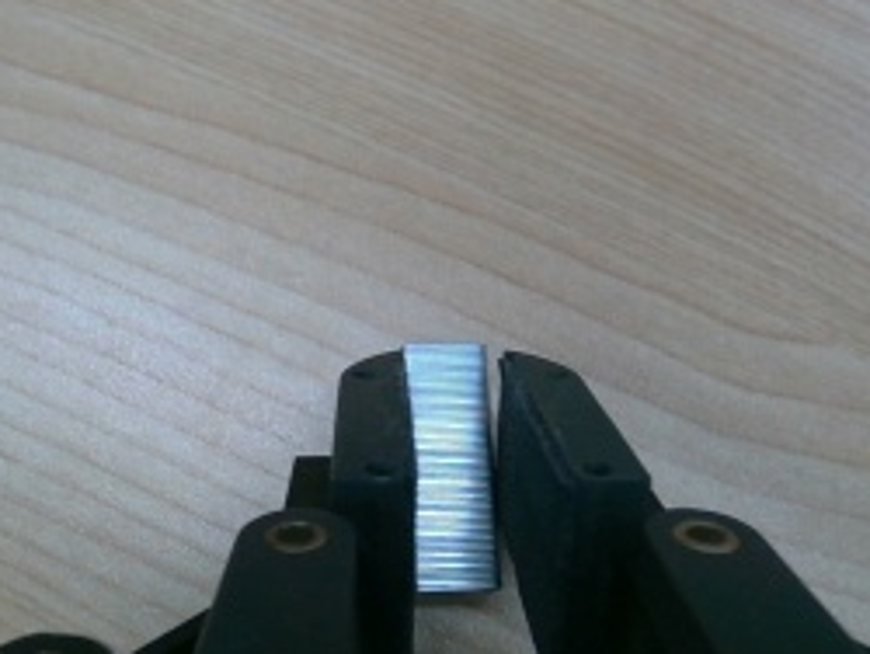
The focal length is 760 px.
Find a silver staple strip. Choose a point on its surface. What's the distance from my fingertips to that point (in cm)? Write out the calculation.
Where the fingertips would meet: pixel (448, 412), depth ≈ 11.2 cm
Silver staple strip: pixel (443, 363), depth ≈ 9.6 cm
Forward = object depth − fingertip depth = 9.6 − 11.2 = -1.6 cm
Right of the fingertips ≈ -0.2 cm
Down from the fingertips ≈ -0.7 cm
Distance = √(forward² + right² + down²) = √((-1.6)² + (-0.2)² + (-0.7)²) = 1.8 cm
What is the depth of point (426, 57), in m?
0.142
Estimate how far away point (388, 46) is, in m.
0.142
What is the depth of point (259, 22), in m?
0.144
